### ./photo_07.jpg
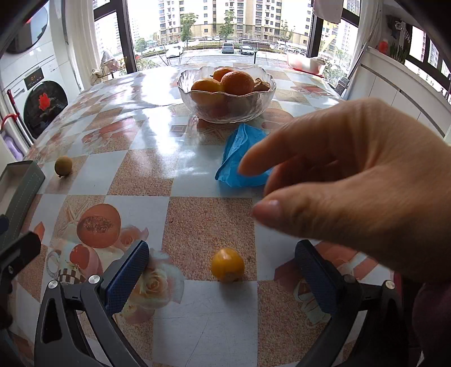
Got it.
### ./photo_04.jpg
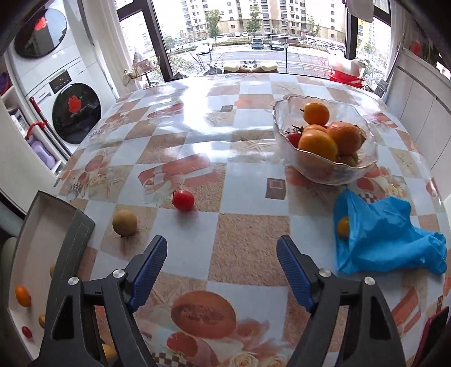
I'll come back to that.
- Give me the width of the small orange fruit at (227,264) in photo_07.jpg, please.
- roughly 0.020 m
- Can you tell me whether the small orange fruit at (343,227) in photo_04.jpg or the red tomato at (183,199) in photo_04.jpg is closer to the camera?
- the small orange fruit
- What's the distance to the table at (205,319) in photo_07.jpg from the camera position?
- roughly 0.086 m
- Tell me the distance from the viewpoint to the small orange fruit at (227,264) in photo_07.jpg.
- roughly 0.092 m
